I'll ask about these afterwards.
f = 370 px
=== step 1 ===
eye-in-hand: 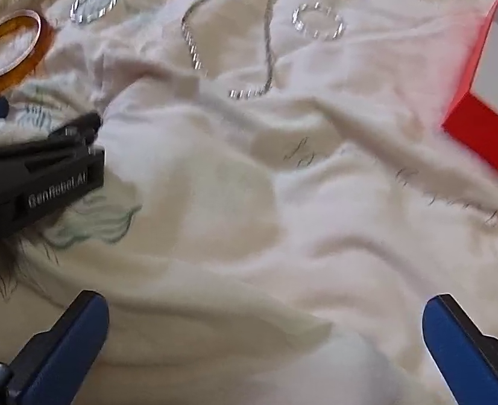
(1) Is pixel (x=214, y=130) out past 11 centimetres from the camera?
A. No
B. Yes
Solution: B. Yes
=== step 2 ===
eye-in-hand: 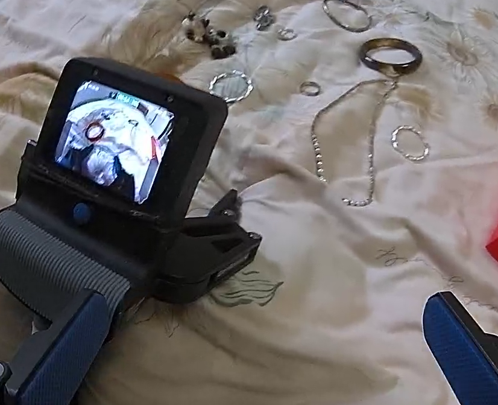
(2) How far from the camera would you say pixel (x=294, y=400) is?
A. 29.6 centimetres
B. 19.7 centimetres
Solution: B. 19.7 centimetres
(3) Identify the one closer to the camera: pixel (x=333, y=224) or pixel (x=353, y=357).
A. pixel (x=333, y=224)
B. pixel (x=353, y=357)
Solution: B. pixel (x=353, y=357)
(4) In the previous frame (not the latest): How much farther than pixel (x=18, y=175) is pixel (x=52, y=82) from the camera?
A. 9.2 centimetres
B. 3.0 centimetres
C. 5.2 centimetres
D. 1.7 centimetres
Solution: A. 9.2 centimetres
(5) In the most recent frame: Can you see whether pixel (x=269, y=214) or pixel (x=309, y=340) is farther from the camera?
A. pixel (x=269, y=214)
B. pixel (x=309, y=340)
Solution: A. pixel (x=269, y=214)
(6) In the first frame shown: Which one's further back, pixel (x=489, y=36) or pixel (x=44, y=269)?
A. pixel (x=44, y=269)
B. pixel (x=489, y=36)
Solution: B. pixel (x=489, y=36)
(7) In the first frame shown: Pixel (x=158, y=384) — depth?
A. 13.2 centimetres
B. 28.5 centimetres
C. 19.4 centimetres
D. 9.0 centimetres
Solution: A. 13.2 centimetres
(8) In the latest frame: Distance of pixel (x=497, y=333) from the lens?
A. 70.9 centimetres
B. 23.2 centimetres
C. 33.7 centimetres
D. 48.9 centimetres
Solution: B. 23.2 centimetres
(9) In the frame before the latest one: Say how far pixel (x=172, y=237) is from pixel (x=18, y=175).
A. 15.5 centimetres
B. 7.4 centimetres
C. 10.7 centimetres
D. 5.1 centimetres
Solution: B. 7.4 centimetres
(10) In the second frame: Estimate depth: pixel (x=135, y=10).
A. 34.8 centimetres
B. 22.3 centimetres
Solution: A. 34.8 centimetres
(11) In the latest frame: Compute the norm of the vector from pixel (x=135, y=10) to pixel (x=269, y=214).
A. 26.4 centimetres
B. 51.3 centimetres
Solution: A. 26.4 centimetres
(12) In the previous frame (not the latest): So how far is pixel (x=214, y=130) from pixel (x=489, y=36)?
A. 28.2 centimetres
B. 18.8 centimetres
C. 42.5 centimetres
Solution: A. 28.2 centimetres
